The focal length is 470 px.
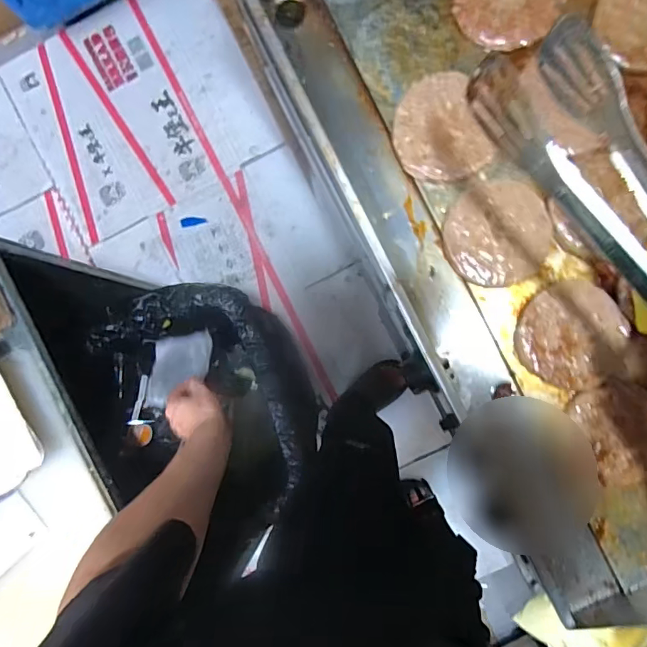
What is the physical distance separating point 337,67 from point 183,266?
38.72 inches

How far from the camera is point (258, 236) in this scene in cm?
135.6

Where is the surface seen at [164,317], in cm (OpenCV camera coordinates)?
(-27.1, -0.8, 82.8)

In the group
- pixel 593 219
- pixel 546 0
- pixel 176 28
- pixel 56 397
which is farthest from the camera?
pixel 176 28

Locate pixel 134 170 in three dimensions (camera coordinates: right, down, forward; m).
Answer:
(-0.516, -0.417, 1.370)

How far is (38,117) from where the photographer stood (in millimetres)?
1373

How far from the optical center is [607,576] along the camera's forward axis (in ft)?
1.374

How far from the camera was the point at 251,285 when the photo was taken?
1.347 metres

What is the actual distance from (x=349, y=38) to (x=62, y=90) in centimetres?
121.3

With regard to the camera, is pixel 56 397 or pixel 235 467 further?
pixel 235 467

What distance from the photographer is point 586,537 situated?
16.69 inches

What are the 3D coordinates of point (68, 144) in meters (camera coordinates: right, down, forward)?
(-0.691, -0.484, 1.375)

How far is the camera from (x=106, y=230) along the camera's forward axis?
1366mm

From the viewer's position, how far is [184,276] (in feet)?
4.485

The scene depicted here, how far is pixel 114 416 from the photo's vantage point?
870 millimetres

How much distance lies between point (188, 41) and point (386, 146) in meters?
1.110

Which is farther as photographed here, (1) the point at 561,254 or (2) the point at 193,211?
(2) the point at 193,211

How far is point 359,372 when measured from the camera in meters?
1.299

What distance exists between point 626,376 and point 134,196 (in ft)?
4.283

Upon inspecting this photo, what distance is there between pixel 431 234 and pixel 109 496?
19.77 inches

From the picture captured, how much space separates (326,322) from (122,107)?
806 mm

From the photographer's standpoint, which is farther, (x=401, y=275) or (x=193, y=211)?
(x=193, y=211)

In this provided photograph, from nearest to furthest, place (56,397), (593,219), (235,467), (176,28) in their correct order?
(593,219) → (56,397) → (235,467) → (176,28)
